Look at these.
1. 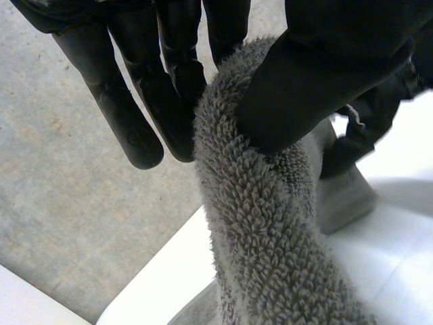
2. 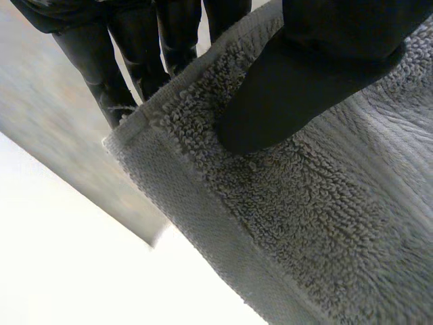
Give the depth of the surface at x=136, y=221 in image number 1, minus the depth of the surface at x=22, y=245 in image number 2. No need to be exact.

27 cm

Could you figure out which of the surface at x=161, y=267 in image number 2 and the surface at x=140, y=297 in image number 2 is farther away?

the surface at x=161, y=267 in image number 2

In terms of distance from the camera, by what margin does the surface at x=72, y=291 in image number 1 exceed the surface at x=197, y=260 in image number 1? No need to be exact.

~14 cm

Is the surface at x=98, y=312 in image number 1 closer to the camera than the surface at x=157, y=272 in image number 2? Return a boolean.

false

